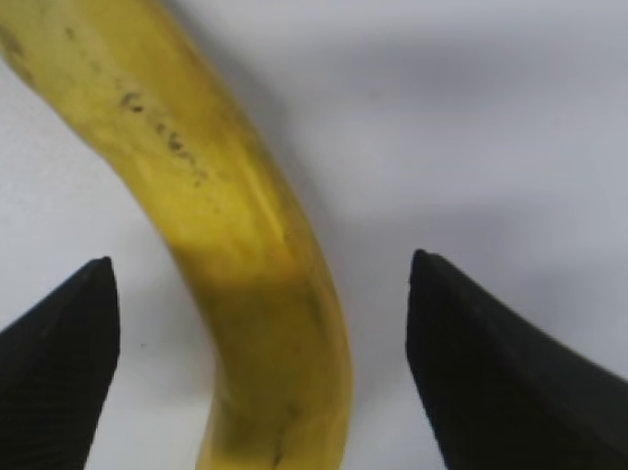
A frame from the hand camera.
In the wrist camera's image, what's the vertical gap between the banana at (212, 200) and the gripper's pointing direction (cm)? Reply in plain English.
The banana at (212, 200) is 1.8cm up.
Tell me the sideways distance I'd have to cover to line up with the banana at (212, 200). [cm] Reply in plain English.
Maybe 1.1cm left.
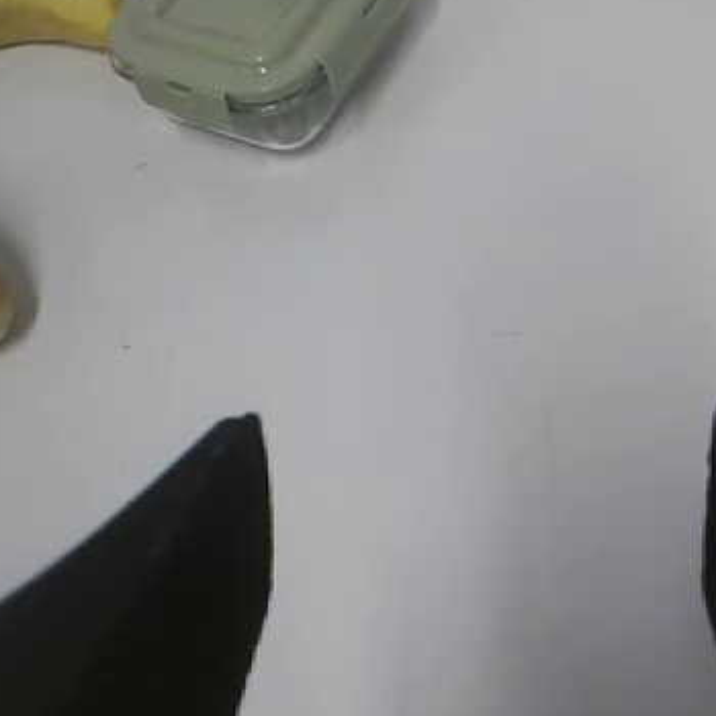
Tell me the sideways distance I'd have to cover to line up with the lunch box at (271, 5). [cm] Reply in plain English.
Maybe 8.5cm left.
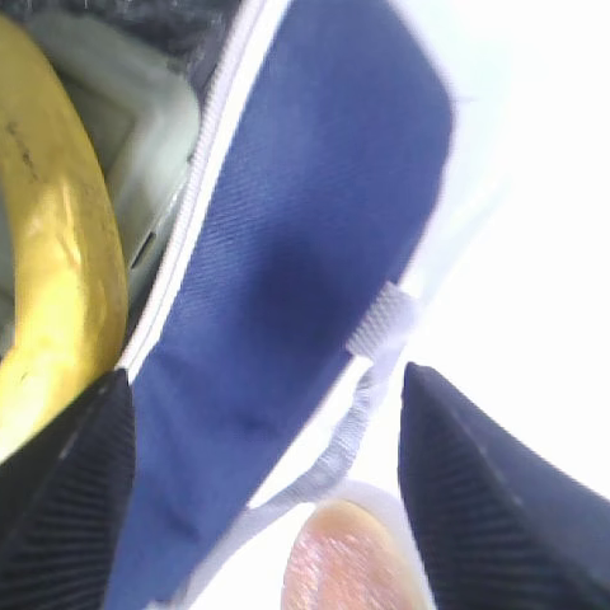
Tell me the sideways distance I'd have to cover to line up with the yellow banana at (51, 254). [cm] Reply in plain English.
Maybe 7.4cm left.
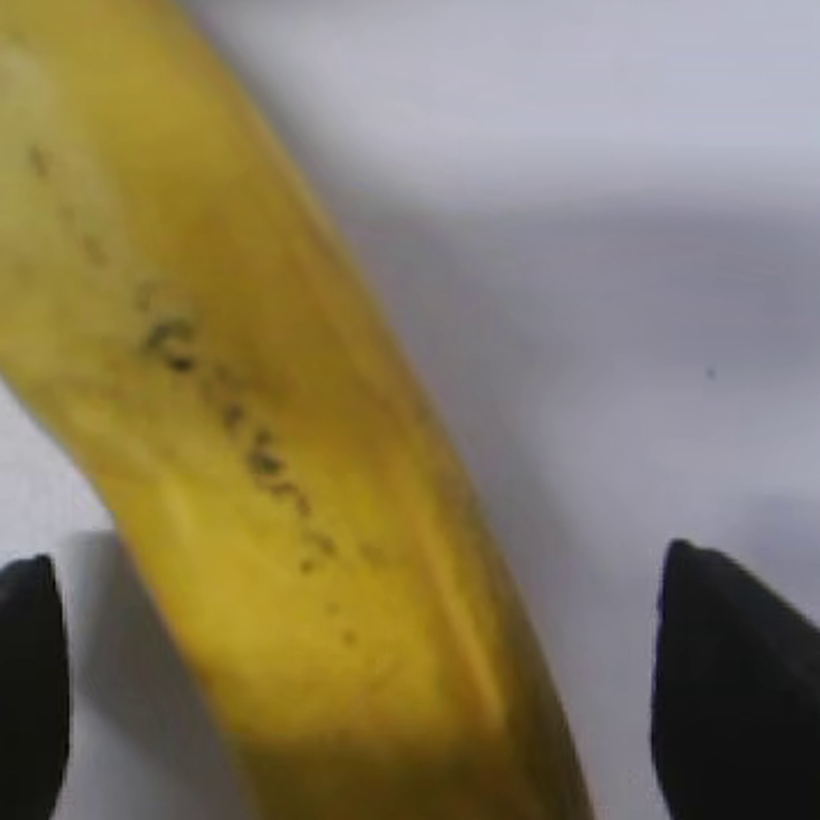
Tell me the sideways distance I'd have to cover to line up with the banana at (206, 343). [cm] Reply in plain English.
Maybe 1.4cm left.
